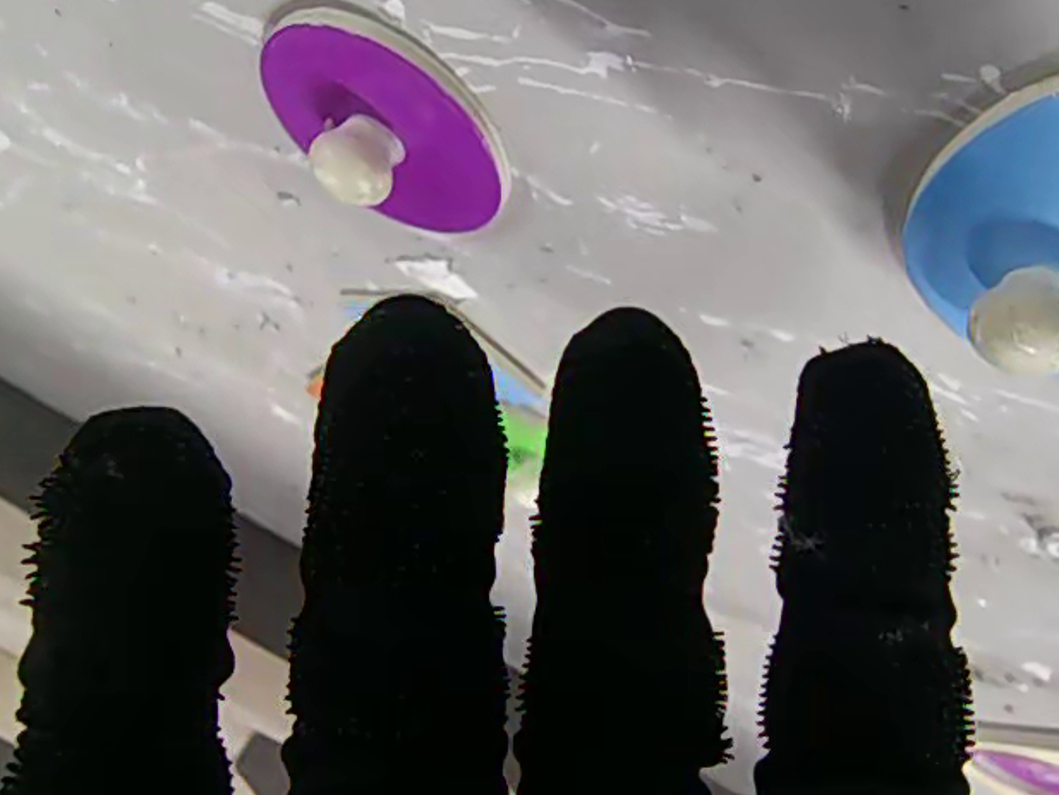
Please report the distance between the lens and the purple circle at (x=333, y=74). Use centimetres. Digits only. 14.2
For my lab report, what is the width of the small white knob at (x=356, y=151)? Use centimetres. Digits only. 1.3
What depth would a depth sensor at the camera report for the small white knob at (x=356, y=151)? Use centimetres. Digits only. 14.6
